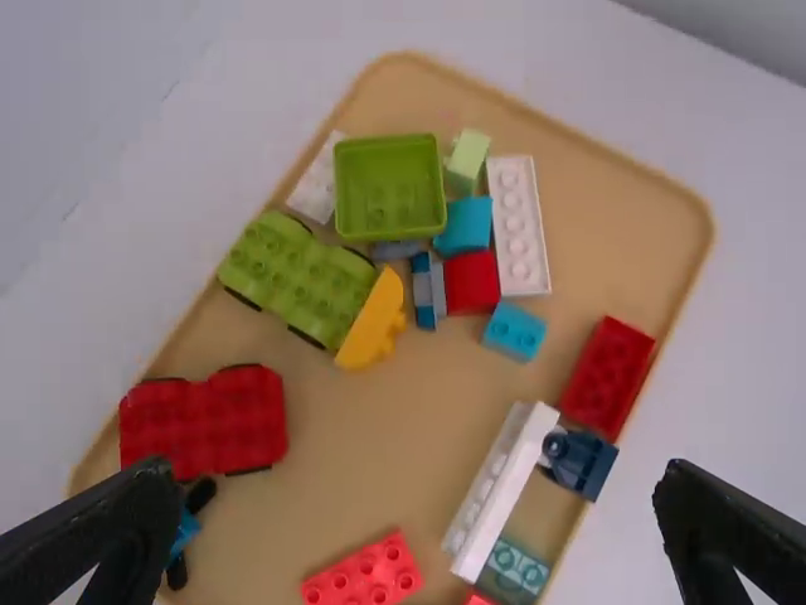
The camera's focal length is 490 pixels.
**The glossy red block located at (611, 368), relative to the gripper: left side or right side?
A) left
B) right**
B

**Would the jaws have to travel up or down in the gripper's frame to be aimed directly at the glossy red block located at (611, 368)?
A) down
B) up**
A

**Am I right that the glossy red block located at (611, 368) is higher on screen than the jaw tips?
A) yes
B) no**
A

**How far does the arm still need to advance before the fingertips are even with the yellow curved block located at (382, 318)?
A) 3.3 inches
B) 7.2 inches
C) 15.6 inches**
B

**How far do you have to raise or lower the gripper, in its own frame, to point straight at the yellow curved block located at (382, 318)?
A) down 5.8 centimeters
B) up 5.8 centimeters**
A

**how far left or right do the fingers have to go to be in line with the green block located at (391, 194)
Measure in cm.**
Left 1.5 centimeters

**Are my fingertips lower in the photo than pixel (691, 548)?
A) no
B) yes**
A

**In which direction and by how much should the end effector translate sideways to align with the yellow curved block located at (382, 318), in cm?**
Left 1.9 centimeters

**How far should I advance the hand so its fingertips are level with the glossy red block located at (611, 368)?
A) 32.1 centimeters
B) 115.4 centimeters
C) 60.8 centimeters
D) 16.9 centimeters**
D

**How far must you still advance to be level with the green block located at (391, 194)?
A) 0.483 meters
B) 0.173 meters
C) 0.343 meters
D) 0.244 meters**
D

